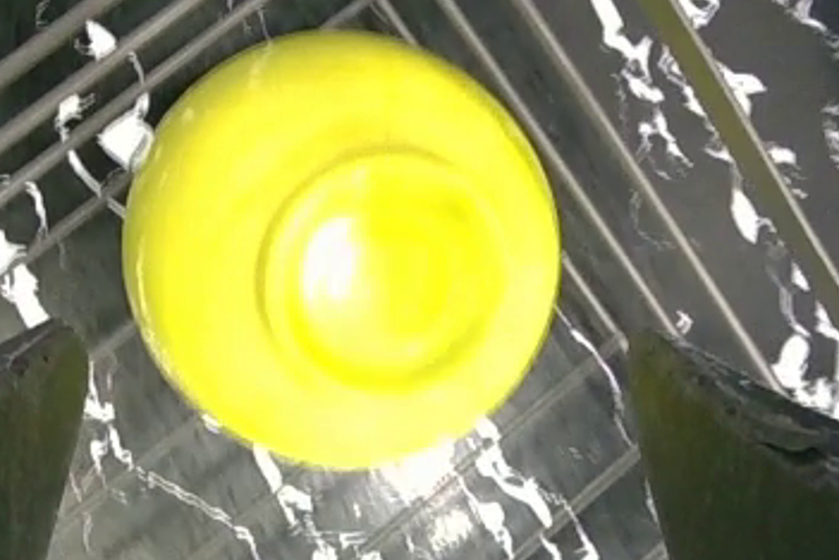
- Tell me if the yellow-green bowl would slide into a 0.041 metres opening without touching the sides. (Y/N)
- N
- distance camera the yellow-green bowl
Tell me briefly.
- Somewhere near 0.188 metres.
